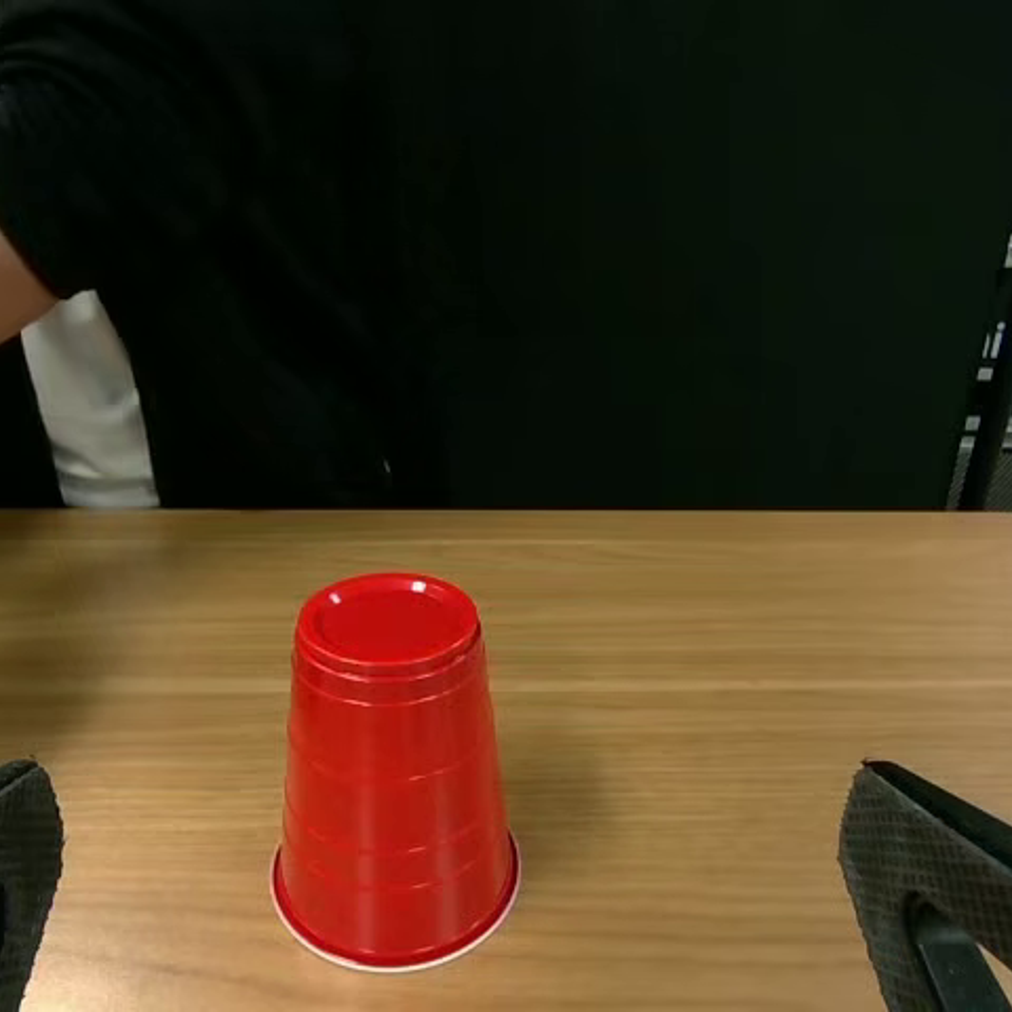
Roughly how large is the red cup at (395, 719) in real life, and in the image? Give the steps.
True size ≈ 13.8 cm
Endpoints: (395, 574), (395, 970)
Apparent size = 970 - 574 = 396 px
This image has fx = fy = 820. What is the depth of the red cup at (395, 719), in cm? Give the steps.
Distance = focal length * true size / apparent size = 820 * 13.8 / 396 = 28.6 cm
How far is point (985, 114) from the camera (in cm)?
74.8
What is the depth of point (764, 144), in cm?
72.7
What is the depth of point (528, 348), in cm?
74.5
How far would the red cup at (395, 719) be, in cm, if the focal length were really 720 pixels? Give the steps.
Distance = focal length * true size / apparent size = 720 * 13.8 / 396 = 25.1 cm
